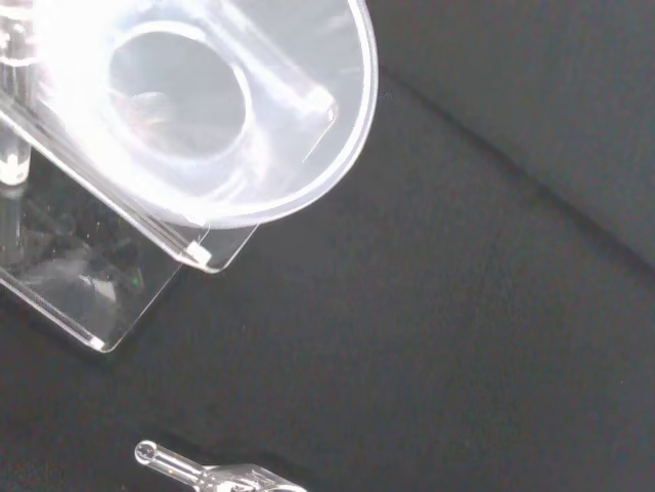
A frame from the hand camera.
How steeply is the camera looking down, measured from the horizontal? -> approximately 60°
